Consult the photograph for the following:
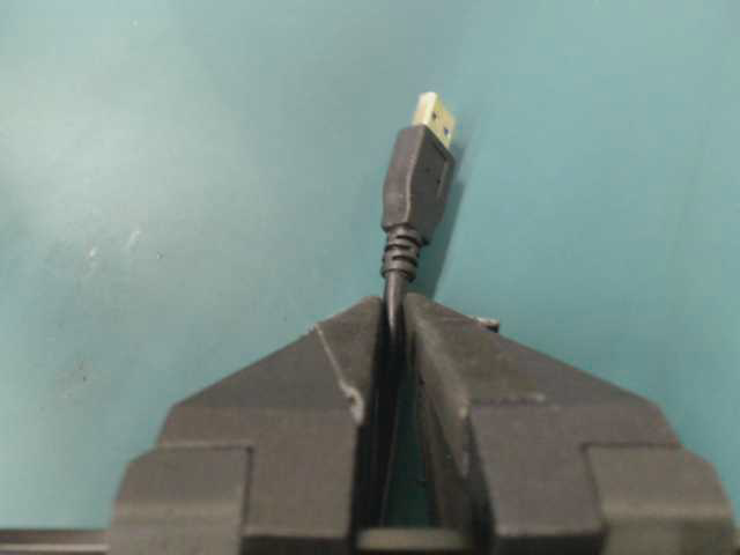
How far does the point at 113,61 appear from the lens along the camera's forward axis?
0.197m

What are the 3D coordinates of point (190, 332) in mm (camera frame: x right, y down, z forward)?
(-37, 9, 159)

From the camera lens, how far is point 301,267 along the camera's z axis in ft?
0.553

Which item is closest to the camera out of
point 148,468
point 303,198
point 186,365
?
point 148,468

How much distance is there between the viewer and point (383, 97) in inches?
7.56

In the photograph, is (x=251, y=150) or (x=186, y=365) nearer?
(x=186, y=365)

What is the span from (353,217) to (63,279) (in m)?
0.066

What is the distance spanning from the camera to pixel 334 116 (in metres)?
0.189

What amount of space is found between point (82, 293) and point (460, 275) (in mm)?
86

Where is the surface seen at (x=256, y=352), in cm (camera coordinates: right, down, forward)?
(-2.3, 1.4, 15.9)

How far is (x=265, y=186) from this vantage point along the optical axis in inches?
7.00

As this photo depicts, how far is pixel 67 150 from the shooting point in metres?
0.182

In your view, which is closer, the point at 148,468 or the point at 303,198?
the point at 148,468

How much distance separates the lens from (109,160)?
181mm

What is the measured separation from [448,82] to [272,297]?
0.251 feet

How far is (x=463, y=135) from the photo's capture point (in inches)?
7.45

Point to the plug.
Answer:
[419, 184]

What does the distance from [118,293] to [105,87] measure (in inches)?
2.41
